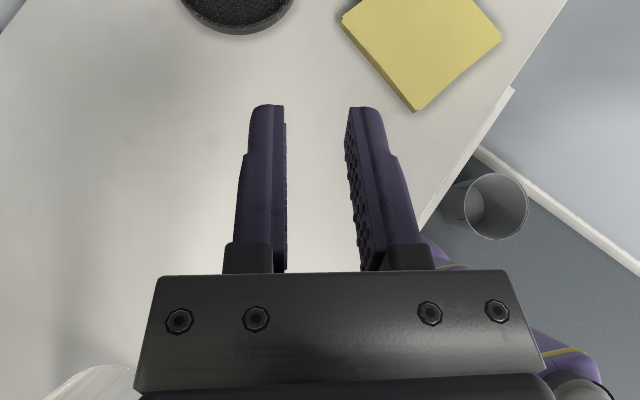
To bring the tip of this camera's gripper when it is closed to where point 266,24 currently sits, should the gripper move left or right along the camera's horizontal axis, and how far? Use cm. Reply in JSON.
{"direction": "left", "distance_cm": 3.3}

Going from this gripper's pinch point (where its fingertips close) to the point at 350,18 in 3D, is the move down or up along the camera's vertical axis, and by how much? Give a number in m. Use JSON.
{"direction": "up", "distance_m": 0.091}

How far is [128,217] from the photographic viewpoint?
23.6 centimetres

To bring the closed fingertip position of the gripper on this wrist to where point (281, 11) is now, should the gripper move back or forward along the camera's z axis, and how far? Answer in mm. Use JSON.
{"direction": "forward", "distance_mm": 108}

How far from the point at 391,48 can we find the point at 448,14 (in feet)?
0.147

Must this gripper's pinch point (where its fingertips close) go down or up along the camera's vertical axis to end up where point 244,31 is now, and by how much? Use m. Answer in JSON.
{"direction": "up", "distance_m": 0.082}

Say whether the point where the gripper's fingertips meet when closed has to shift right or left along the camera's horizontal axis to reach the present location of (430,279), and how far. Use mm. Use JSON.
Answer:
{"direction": "right", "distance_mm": 23}

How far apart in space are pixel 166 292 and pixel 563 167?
1.475 m

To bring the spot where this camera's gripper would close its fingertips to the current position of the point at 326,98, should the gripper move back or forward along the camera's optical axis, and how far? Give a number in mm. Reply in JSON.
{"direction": "forward", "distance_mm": 120}

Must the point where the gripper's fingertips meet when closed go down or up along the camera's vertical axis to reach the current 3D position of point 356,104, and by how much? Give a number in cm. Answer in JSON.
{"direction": "up", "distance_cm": 3.8}

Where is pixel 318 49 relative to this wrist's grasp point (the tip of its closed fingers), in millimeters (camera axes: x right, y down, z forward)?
(1, -74, 120)

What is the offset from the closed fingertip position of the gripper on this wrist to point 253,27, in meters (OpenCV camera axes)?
(-0.040, -0.083, 0.107)

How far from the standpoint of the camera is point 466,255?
1585mm

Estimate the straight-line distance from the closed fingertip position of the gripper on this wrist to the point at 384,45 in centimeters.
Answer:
14.2

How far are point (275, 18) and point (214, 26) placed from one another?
39 mm

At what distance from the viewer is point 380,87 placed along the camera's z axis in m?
0.250

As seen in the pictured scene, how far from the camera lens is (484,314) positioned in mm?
69

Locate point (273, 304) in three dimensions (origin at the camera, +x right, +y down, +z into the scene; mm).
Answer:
(-8, 19, 67)

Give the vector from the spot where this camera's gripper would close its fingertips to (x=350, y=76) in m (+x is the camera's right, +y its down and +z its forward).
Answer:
(0.022, -0.057, 0.121)

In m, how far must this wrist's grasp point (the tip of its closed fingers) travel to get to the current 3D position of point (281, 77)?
0.132
